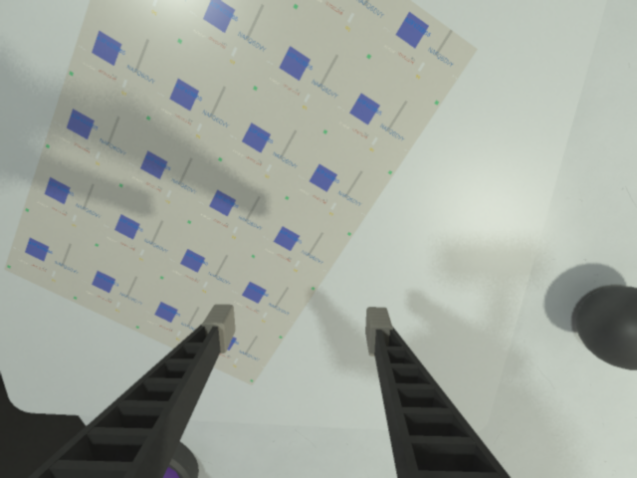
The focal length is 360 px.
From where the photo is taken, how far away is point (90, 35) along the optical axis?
216 millimetres

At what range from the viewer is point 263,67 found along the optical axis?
0.724ft

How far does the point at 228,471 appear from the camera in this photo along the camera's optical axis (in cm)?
34.2

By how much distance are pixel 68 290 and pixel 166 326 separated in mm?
78

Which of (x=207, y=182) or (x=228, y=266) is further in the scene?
(x=228, y=266)

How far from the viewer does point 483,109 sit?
228mm

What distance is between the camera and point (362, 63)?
0.219 meters

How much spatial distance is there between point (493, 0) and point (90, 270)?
12.71 inches

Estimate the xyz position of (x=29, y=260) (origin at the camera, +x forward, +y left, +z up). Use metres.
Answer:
(0.267, 0.215, -0.016)

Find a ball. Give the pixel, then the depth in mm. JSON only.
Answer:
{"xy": [610, 326], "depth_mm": 234}

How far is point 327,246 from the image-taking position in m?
0.261

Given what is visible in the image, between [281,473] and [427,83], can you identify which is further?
[281,473]

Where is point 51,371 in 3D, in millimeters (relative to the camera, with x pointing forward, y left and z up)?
(303, 226, -112)

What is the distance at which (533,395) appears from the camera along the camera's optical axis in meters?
0.307

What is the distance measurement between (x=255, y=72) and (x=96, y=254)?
6.90 inches

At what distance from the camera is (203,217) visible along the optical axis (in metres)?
0.254

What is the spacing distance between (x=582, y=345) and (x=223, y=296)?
28.9cm

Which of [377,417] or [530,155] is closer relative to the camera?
[530,155]
